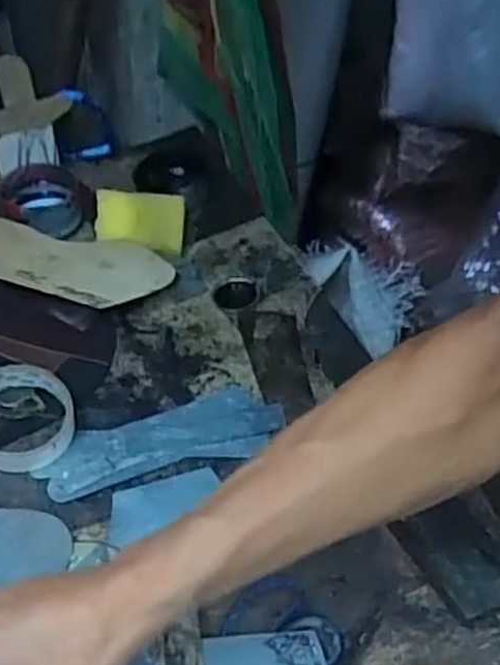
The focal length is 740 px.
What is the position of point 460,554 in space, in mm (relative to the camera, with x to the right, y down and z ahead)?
(134, 143, 466)

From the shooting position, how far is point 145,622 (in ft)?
1.077

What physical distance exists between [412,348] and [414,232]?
1.489 metres

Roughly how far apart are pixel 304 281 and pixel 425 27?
1.072m

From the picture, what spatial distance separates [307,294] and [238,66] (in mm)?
214

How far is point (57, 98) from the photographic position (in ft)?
2.547

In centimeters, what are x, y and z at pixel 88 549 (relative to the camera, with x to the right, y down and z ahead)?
(-10.6, 14.2, 46.4)

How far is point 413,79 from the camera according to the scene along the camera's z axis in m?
1.661

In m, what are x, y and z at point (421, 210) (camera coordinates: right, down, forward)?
(0.380, -0.250, 1.818)

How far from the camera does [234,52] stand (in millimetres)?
730

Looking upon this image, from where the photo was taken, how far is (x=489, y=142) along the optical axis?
1744mm

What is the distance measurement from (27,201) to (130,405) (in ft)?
0.932

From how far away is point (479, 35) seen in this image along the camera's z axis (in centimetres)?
164.2

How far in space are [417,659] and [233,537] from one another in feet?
0.572

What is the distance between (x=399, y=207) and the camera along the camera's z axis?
1818mm

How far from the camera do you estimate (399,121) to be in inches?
67.80

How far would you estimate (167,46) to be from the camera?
74.8cm
